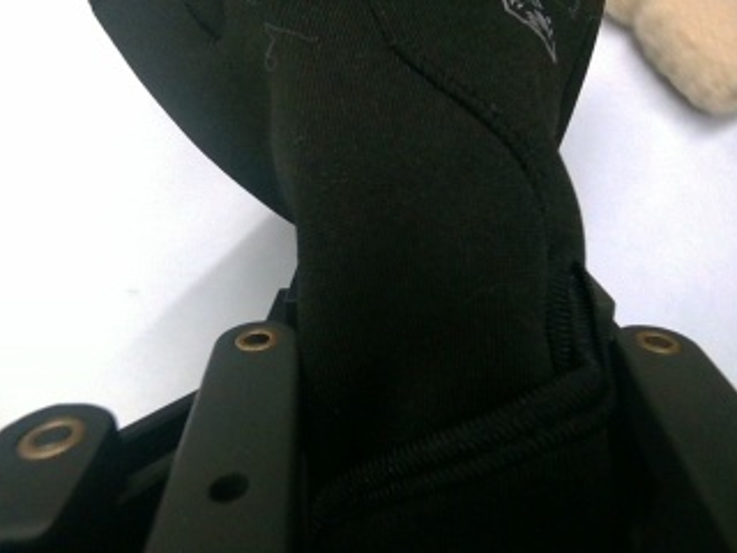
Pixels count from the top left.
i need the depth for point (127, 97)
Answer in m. 0.212 m
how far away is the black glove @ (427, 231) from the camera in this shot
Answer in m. 0.071 m
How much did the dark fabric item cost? The photo can't tell us how much the dark fabric item cost.
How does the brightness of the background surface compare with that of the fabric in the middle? The background surface is very bright, while the fabric in the middle is very dark with little visible detail.
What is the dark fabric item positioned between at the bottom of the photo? The dark fabric item is between the black fingers of the gripper.
